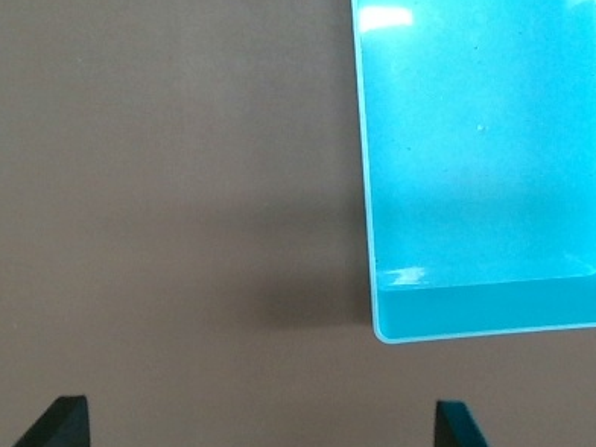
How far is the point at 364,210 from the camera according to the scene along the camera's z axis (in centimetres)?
55.7

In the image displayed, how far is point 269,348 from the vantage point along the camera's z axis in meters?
0.587

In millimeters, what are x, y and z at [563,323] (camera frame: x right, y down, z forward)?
(213, 80, 471)

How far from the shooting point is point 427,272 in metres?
0.567

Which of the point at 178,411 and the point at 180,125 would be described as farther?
the point at 178,411

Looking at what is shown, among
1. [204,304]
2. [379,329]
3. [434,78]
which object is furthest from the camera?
[204,304]

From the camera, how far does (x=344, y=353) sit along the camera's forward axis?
586 mm

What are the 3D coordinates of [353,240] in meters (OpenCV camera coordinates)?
(0.053, 0.016, 0.563)

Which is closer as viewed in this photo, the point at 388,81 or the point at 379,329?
the point at 379,329

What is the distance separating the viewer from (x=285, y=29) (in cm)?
52.6

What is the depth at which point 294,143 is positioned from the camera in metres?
0.546

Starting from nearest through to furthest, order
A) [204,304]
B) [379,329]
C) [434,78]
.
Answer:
[379,329]
[434,78]
[204,304]

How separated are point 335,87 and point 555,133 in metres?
0.209

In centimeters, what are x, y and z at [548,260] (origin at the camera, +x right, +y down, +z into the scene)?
(24.0, 3.6, 56.1)

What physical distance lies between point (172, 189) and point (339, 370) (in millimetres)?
241

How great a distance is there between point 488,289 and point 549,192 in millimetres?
108

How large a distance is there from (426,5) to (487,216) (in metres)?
0.203

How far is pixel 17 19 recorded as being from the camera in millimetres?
531

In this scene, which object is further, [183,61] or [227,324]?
[227,324]

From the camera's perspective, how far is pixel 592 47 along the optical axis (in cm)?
52.1

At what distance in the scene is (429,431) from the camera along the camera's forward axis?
59.9 centimetres

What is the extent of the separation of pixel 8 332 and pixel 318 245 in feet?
1.055
